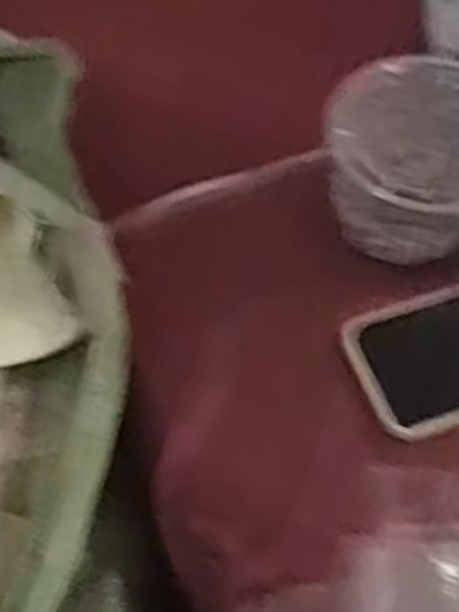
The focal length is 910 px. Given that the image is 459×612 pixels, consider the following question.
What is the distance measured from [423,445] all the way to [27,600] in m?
0.24

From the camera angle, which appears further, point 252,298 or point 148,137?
point 148,137

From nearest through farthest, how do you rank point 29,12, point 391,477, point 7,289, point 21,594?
point 21,594 → point 391,477 → point 7,289 → point 29,12

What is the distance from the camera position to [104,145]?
710 millimetres

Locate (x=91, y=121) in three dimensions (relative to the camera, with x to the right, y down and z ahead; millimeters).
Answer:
(-105, -137, 705)

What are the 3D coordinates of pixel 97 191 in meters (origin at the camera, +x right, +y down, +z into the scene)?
(-0.102, -0.087, 0.714)

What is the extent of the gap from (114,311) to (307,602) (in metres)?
0.19

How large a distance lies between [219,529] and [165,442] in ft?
0.22

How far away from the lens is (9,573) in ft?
1.41

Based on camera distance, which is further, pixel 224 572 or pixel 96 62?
pixel 96 62

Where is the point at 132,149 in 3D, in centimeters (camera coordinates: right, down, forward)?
(-7.6, -11.9, 72.3)

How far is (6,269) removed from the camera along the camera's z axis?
0.59 meters

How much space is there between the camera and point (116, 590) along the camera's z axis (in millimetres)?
518

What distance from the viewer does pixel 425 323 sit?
21.71 inches

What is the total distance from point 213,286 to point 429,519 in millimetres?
200

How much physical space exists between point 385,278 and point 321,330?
0.06 m

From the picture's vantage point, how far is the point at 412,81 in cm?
56.2

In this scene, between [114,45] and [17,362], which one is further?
[114,45]

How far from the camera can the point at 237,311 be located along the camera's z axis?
58.4cm

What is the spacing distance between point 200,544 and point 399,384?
0.506 ft

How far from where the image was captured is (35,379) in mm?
526

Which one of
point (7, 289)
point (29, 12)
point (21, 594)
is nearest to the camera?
point (21, 594)

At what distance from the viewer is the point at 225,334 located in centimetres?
57.3
